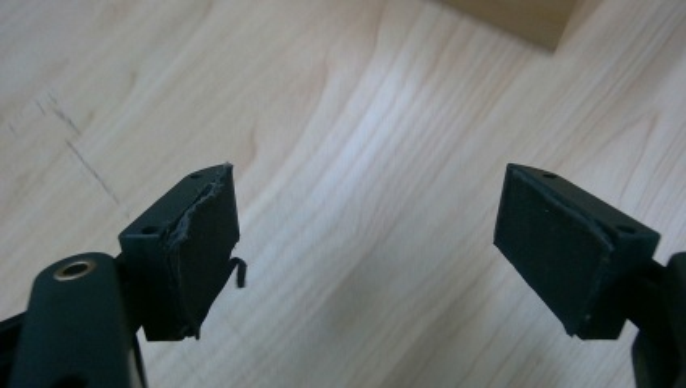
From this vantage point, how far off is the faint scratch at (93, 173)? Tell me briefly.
182 millimeters, roughly.

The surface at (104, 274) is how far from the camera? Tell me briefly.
Close to 58 millimeters.

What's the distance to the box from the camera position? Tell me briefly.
152 millimeters.

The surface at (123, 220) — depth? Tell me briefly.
165 millimeters from the camera.

